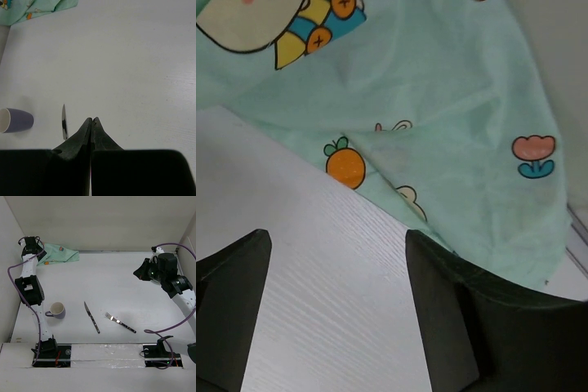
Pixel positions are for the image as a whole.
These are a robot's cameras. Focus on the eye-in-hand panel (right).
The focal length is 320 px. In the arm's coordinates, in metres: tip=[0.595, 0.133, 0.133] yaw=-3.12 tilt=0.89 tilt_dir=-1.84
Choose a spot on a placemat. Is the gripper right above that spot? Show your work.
Placemat: at (428, 106)
Spot straight below the gripper: (298, 215)
Error right in the picture: about 0.093 m
Error up in the picture: about 0.081 m
Picture right, in the arm's axes = (cos(yaw), sin(yaw)) = (cos(-3.12), sin(-3.12)) = (-1.000, -0.022)
Picture up, in the arm's axes = (-sin(yaw), cos(yaw)) = (0.022, -1.000)
Move = error right * picture right + error up * picture up = 0.093 * (-1.000, -0.022) + 0.081 * (0.022, -1.000) = (-0.091, -0.083) m
New position = tip + move = (0.595, 0.133) + (-0.091, -0.083) = (0.504, 0.050) m
Distance to move = sqrt((-0.091)^2 + (-0.083)^2) = 0.123 m
Lined up (within 0.02 m)? 0.123 >= 0.02, so no
